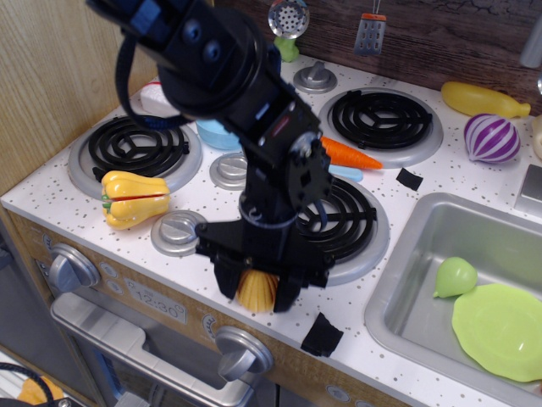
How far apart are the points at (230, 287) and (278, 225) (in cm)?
10.0
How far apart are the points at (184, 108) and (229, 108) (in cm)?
2.0
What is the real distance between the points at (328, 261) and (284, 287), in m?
0.039
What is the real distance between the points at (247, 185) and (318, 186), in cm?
4.4
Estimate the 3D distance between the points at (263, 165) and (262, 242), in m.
0.063
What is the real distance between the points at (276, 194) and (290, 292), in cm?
10.3
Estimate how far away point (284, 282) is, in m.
0.370
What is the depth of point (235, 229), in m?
0.373
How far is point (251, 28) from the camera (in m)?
0.208
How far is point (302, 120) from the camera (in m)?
0.263
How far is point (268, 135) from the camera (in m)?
0.251
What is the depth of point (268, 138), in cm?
25.3
